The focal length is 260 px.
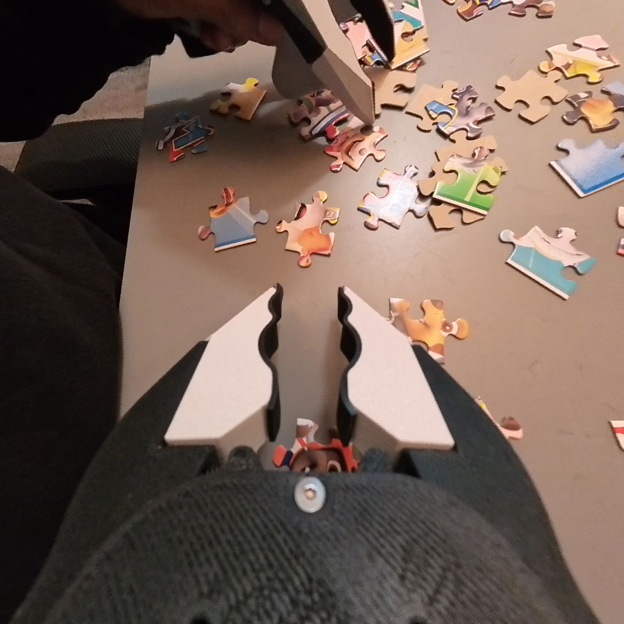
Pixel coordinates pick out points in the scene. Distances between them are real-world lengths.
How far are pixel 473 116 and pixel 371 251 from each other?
0.13m

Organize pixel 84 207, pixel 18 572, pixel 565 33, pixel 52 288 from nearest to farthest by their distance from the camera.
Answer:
1. pixel 18 572
2. pixel 52 288
3. pixel 565 33
4. pixel 84 207

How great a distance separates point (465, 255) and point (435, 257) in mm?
18

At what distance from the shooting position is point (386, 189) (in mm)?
189

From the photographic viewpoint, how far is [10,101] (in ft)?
0.65

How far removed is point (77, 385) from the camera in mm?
150

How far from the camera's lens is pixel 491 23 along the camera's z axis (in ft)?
0.72

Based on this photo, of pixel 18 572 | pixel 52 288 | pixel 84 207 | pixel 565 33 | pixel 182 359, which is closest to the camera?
pixel 182 359

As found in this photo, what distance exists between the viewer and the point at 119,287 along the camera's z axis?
0.637 ft

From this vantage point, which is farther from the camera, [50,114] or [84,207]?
[84,207]

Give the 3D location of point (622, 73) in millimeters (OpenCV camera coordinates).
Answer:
(226, -173, 192)

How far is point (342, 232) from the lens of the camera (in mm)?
184

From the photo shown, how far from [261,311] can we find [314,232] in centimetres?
9.7

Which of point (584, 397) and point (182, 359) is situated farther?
point (584, 397)

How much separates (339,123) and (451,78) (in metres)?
0.10

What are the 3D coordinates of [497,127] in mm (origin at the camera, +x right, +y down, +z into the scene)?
(135, -135, 193)

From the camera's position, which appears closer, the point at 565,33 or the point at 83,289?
the point at 83,289

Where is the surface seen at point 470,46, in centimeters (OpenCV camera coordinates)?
(12.9, -21.6, 21.4)

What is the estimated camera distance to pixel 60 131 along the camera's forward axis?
288 millimetres

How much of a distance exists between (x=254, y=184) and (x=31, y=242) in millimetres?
143

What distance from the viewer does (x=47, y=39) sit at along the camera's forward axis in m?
0.18

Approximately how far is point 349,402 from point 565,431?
0.14 metres

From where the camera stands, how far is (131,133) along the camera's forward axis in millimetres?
273
